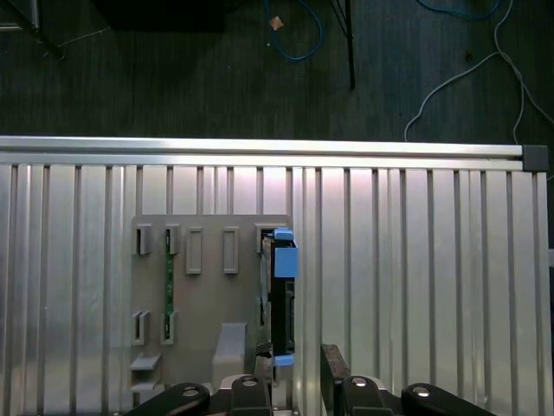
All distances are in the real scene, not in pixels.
Q: The spot at pixel (343, 76) is how far from the spot at pixel (38, 298)?
A: Measured point to point, the spot at pixel (38, 298) and the spot at pixel (343, 76) are 1.248 meters apart.
Q: So how far away from us is the spot at pixel (443, 39) in this picture?
A: Along the camera's viewing axis, the spot at pixel (443, 39) is 1.387 meters out.
Q: Quick one: depth of the spot at pixel (343, 76)?
A: Relative to the camera, the spot at pixel (343, 76) sits at a depth of 1.341 meters.
Q: is the spot at pixel (305, 203) further away than 0.83 meters from cam
(yes/no)
A: No.
Q: Could you figure out which of the spot at pixel (196, 46) and the spot at pixel (505, 402) is farther away?
A: Of the spot at pixel (196, 46) and the spot at pixel (505, 402), the camera is farther from the spot at pixel (196, 46).
Q: does the spot at pixel (38, 298) sit further than 0.97 meters away from the lens
(yes/no)
A: No.
Q: How far from the camera would you say the spot at pixel (57, 146) is?
A: The camera depth at the spot at pixel (57, 146) is 0.444 meters.
